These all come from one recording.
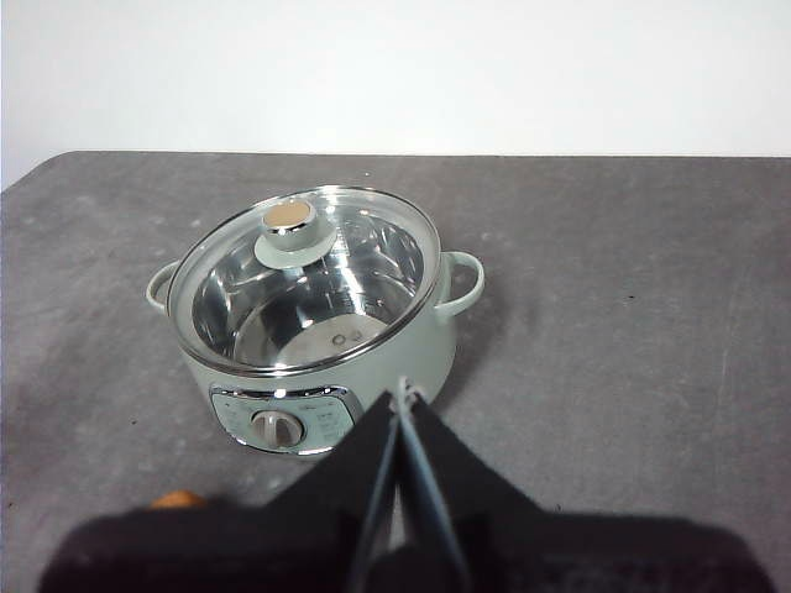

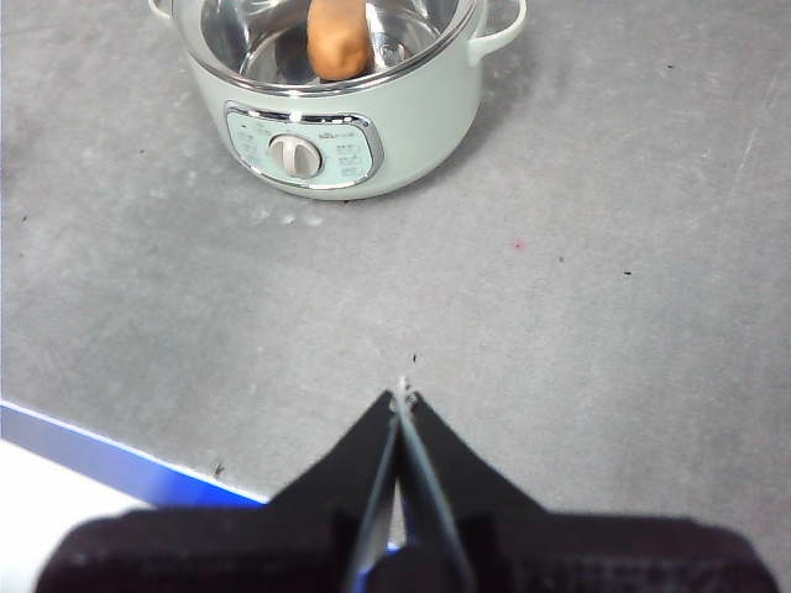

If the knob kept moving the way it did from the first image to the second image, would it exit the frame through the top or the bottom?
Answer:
The top.
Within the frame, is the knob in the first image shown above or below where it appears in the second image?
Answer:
Below.
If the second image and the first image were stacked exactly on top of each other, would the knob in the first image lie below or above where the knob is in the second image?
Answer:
Below.
